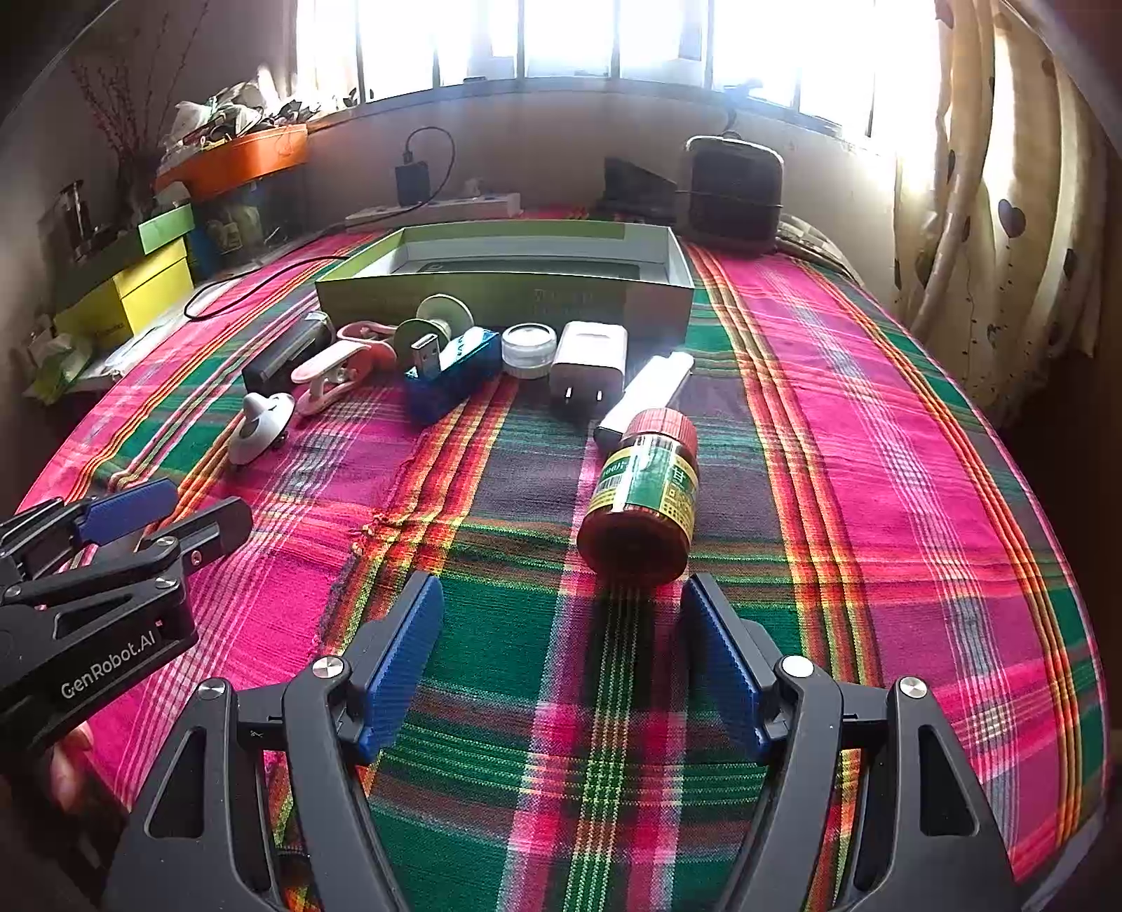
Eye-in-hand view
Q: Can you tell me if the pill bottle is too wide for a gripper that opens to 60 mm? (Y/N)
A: N.
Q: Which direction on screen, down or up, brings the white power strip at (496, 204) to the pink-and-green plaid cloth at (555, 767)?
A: Down.
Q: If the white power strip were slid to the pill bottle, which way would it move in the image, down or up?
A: Down.
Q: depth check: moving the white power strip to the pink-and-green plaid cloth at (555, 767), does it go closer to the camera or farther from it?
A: Closer.
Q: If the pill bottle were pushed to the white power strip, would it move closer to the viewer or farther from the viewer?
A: Farther.
